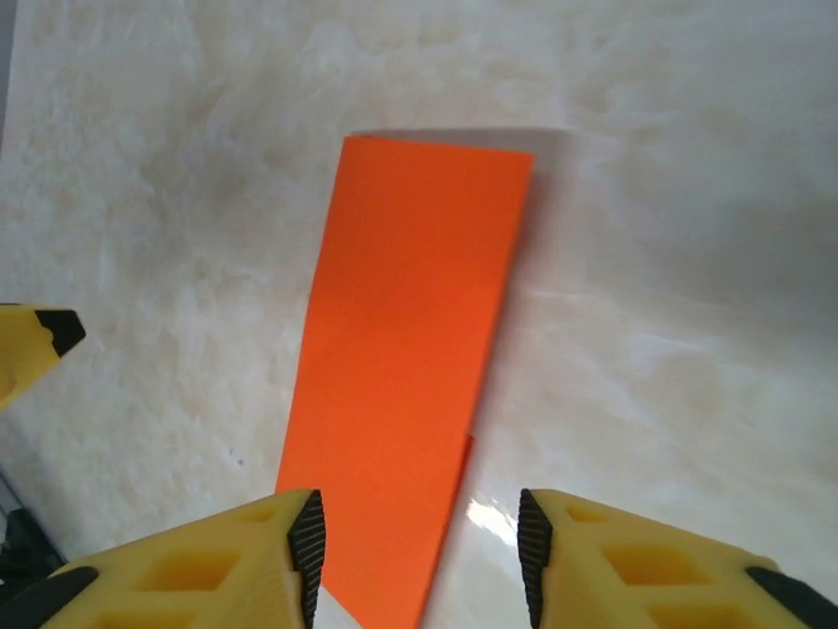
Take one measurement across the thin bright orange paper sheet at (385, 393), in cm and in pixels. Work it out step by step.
True size ≈ 19.9 cm
Opposite edges: (340, 602), (440, 145)
Apparent size = √((440 − 340)² + (602 − 145)²) = 468 px
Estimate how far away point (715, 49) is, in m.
0.147
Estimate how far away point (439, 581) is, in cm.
20.1
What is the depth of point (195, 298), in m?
0.299
